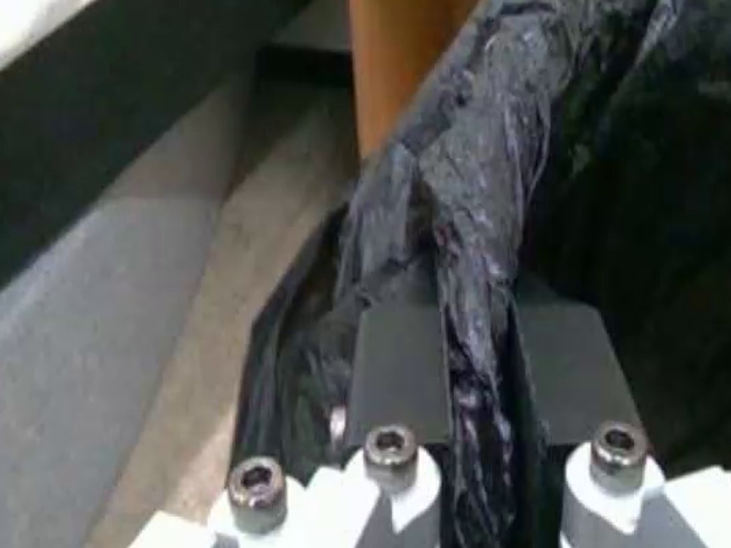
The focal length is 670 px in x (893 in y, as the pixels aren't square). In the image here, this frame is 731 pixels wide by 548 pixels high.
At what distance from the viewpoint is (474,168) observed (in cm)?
12.9

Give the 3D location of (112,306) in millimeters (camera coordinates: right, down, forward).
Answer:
(-209, 21, 575)

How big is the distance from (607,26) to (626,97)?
0.019 metres

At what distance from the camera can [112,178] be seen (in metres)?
0.543

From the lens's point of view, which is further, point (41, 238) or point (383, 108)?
point (383, 108)

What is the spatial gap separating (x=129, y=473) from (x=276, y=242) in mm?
292

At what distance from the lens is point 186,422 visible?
632mm

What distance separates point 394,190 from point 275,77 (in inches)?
41.44

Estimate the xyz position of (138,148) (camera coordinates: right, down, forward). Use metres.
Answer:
(-0.185, -0.077, 0.566)

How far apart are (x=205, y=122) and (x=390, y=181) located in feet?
2.296

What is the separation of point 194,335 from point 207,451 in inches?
5.39

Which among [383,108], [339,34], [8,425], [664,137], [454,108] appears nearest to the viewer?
[454,108]

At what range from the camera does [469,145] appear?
132mm

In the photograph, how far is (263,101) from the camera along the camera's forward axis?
1.101 m

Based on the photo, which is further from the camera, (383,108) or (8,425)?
(383,108)

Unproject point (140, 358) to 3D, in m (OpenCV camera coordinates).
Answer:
(-0.204, 0.058, 0.626)

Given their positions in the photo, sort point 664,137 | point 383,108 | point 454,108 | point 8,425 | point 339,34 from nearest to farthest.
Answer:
point 454,108 → point 664,137 → point 8,425 → point 383,108 → point 339,34

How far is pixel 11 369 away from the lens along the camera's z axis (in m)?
0.461

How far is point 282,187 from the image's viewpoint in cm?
90.9

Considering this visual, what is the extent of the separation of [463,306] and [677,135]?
95 mm

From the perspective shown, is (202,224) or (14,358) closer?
(14,358)

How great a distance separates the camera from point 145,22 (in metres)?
0.533

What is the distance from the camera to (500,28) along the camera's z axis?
0.476ft
